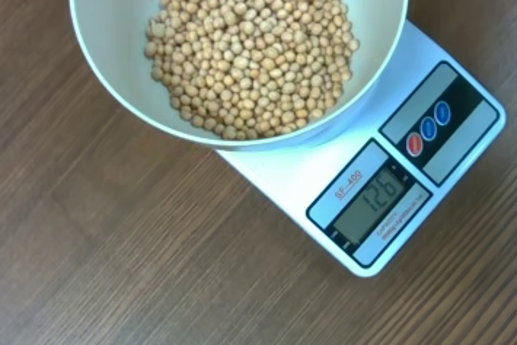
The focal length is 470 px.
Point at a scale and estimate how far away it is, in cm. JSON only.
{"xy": [360, 184], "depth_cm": 30.5}
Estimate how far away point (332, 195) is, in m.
0.30
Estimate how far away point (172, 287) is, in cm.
31.8
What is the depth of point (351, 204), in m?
0.31
